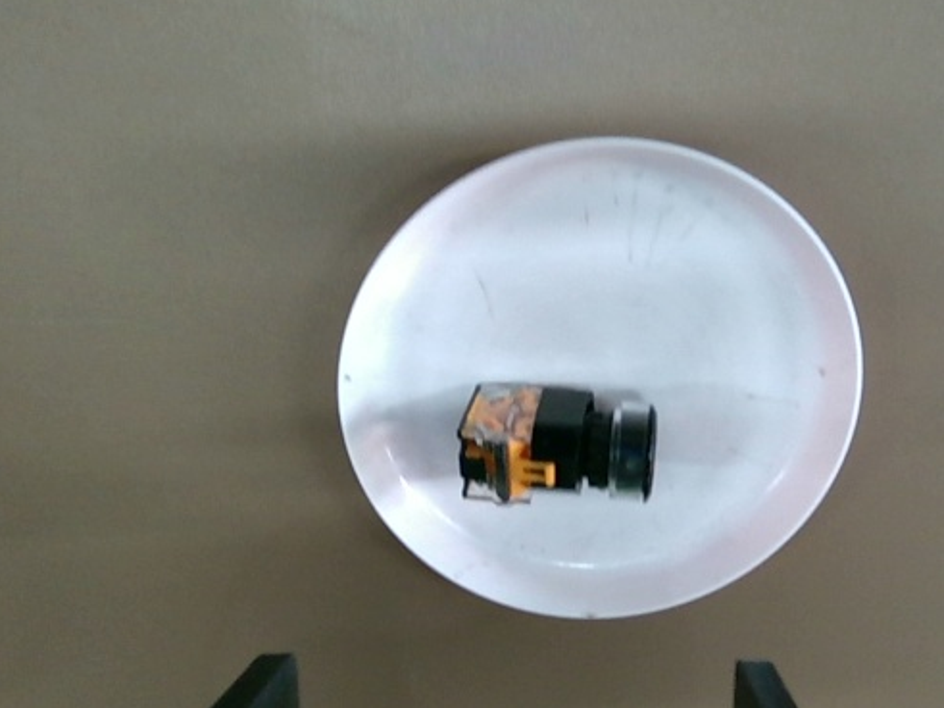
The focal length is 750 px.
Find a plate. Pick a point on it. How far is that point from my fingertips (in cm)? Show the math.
Where the fingertips would meet: at (523, 678), depth ~ 16.4 cm
Plate: at (616, 268), depth ~ 26.0 cm
Forward = object depth - fingertip depth = 26.0 - 16.4 = 9.6 cm
Right of the fingertips ~ 2.6 cm
Down from the fingertips ~ -10.8 cm
Total distance = sqrt(forward**2 + right**2 + down**2) = sqrt(9.6**2 + 2.6**2 + (-10.8)**2) = 14.7 cm
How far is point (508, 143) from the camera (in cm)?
24.3
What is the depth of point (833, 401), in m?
0.27
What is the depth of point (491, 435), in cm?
25.0
